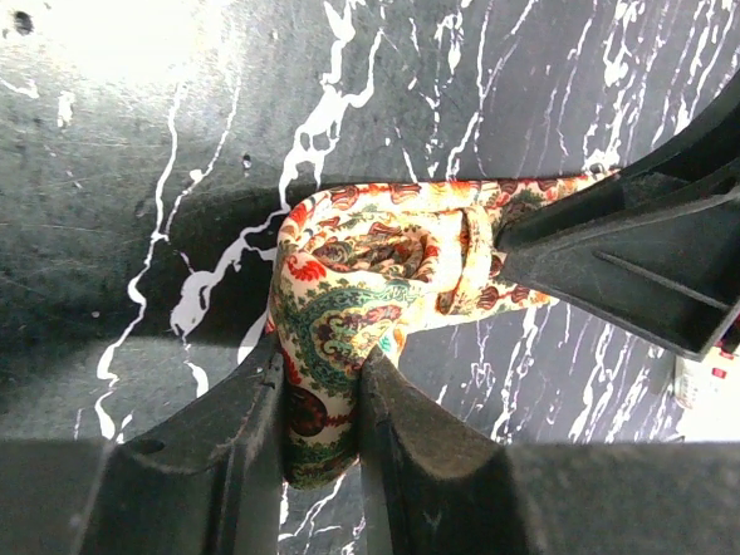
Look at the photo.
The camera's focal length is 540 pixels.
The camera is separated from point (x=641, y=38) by 307 millimetres.
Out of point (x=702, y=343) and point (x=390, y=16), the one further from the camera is point (x=702, y=343).
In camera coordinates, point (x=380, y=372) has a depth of 113 millimetres.
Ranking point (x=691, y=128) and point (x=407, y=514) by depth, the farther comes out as point (x=691, y=128).
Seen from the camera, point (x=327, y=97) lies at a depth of 169 millimetres.
